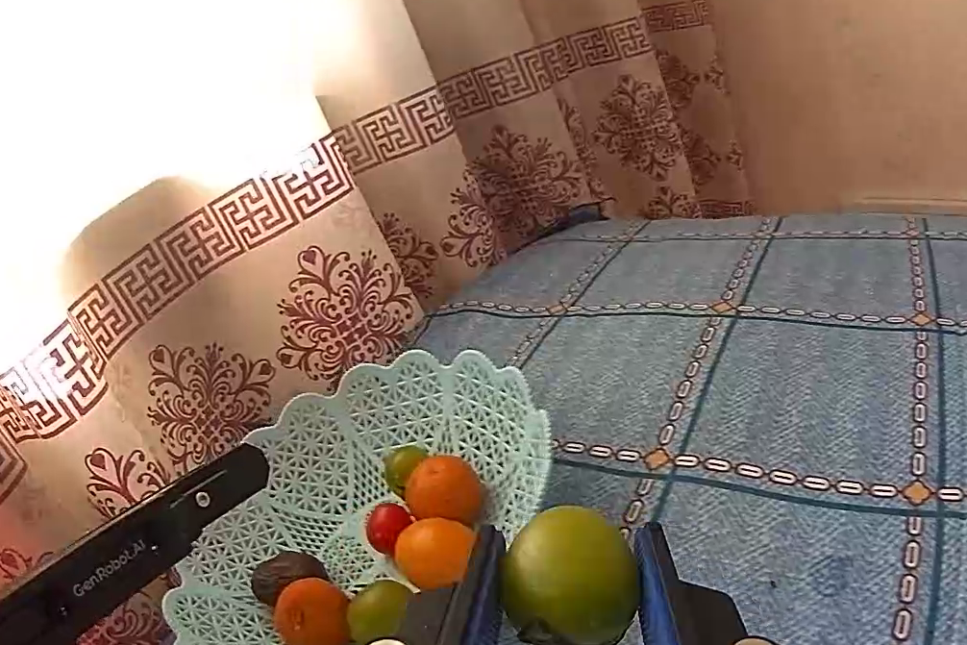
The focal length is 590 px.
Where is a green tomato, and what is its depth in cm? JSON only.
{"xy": [569, 578], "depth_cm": 10.4}
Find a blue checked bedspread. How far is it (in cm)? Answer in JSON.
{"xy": [910, 383], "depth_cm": 27.2}
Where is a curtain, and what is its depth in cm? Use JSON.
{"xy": [345, 294], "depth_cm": 43.4}
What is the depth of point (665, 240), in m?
0.49
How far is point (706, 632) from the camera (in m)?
0.09
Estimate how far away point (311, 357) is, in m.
0.45
